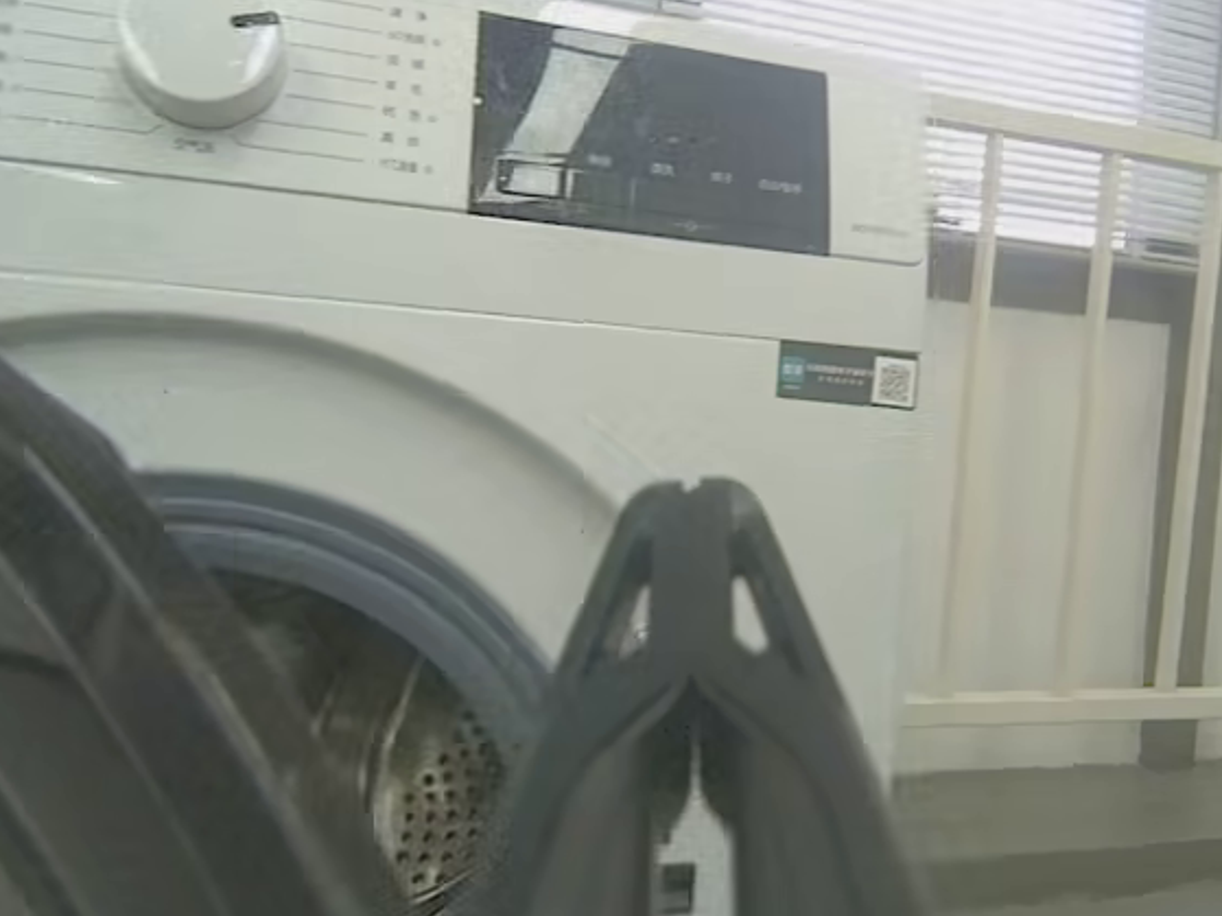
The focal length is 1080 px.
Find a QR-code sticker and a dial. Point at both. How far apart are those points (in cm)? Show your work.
QR-code sticker: pixel (893, 377), depth ≈ 45.4 cm
Dial: pixel (204, 38), depth ≈ 36.7 cm
Difference in the image plane ≈ 27.8 cm
Depth difference = 45.4 - 36.7 = 8.7 cm
Total distance = √(difference in the image plane² + depth difference²) = √(27.8² + 8.7²) = 29.1 cm
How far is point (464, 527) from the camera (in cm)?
40.4
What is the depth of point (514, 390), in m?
0.404
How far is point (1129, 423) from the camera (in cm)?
129.6
